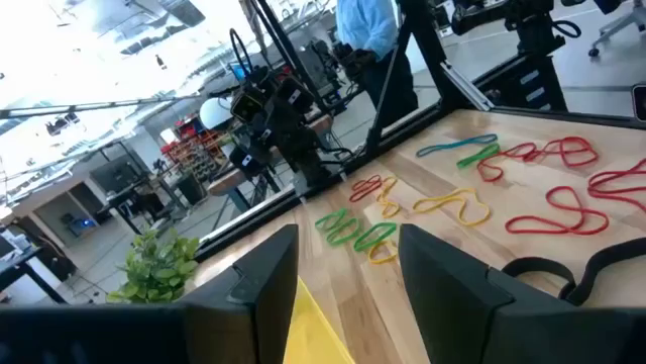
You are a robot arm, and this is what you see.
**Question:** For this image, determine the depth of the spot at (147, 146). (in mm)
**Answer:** approx. 4454 mm

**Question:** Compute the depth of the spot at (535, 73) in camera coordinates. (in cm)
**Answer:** approx. 66.0 cm

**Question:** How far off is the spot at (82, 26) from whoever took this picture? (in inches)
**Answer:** approx. 151.0 in

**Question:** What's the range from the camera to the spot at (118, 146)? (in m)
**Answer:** approx. 4.400 m

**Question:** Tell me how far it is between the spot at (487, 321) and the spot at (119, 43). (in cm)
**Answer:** approx. 509.7 cm

